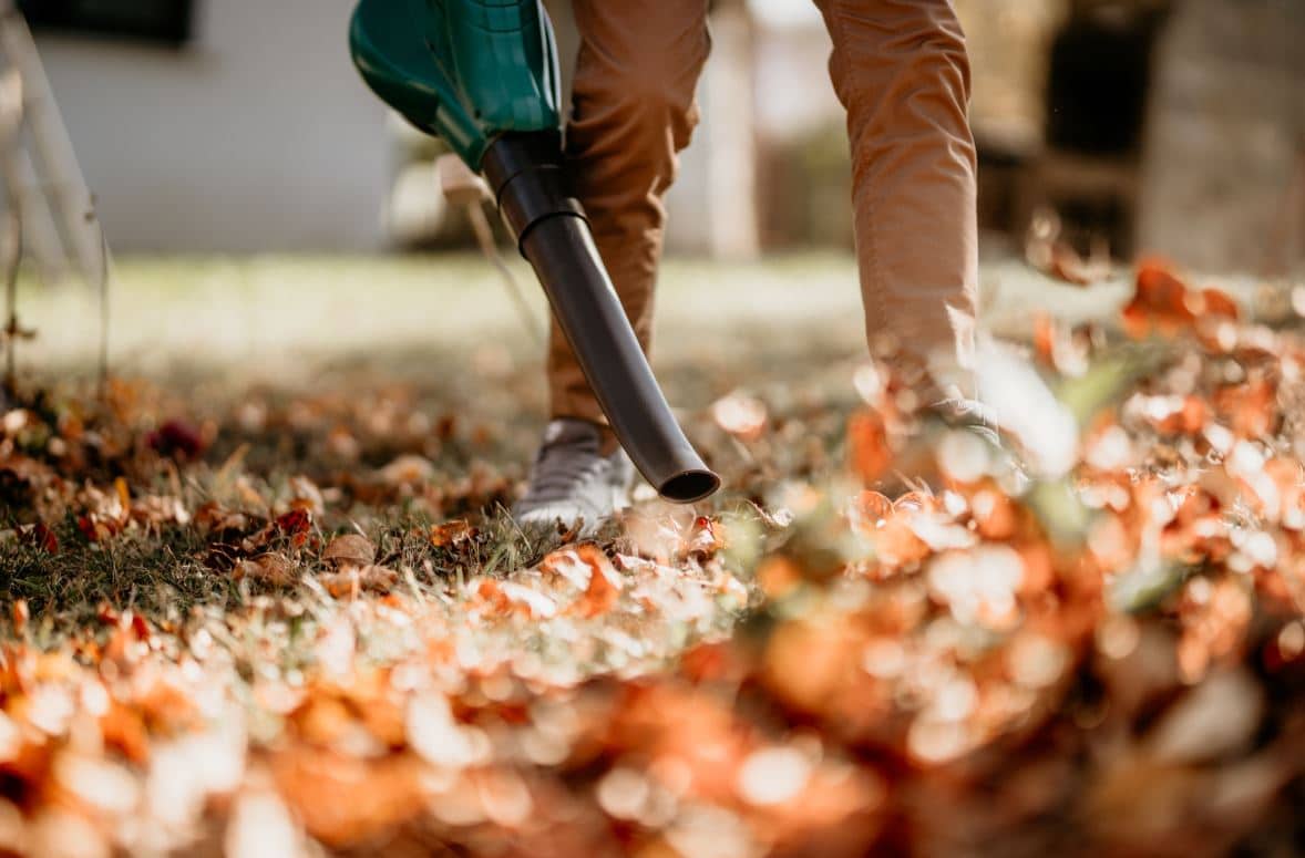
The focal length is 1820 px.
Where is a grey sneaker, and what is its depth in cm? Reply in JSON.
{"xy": [574, 478], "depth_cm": 238.1}
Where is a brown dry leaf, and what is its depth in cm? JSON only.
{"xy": [588, 574], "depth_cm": 193.5}
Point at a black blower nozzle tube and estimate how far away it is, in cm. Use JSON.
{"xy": [593, 312], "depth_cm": 212.8}
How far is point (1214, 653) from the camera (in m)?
1.55
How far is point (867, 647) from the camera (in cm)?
157.2
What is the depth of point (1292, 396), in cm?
244.6
